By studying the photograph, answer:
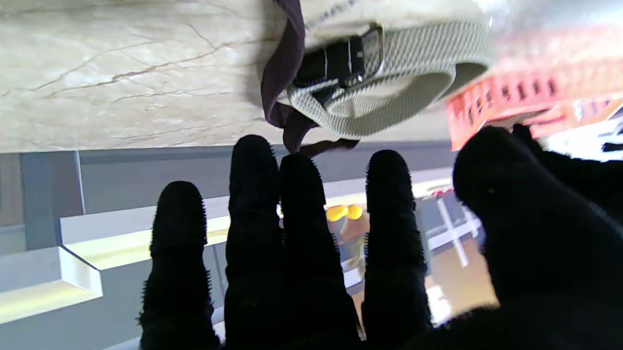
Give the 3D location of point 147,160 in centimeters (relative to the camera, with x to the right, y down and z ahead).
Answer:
(-23.6, -2.1, 42.5)

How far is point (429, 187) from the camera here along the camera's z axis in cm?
80.1

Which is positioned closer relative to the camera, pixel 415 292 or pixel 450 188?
pixel 415 292

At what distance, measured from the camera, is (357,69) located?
22.5cm

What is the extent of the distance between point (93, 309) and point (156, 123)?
0.738 ft

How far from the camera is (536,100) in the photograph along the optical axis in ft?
1.28

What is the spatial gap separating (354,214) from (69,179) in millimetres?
472

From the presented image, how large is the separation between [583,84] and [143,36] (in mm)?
507

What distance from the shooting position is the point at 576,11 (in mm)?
257

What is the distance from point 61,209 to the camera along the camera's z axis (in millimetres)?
350

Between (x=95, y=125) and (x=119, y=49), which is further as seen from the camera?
(x=95, y=125)

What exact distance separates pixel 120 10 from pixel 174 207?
127 millimetres

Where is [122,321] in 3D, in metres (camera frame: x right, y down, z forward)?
(-0.223, 0.173, 0.345)

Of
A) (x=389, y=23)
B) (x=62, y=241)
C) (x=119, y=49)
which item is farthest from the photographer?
(x=62, y=241)

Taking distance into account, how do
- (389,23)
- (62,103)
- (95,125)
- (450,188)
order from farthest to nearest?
1. (450,188)
2. (95,125)
3. (62,103)
4. (389,23)

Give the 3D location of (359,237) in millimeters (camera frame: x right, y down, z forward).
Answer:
(97, 127, 600)

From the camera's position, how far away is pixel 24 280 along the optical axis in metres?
0.31

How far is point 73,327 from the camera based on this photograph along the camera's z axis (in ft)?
1.04

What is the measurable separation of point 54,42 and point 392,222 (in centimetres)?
21.8

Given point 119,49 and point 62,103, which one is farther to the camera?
point 62,103

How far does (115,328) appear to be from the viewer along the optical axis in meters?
0.34

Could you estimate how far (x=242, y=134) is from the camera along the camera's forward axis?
1.474 ft

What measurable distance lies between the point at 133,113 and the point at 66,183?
0.508 ft
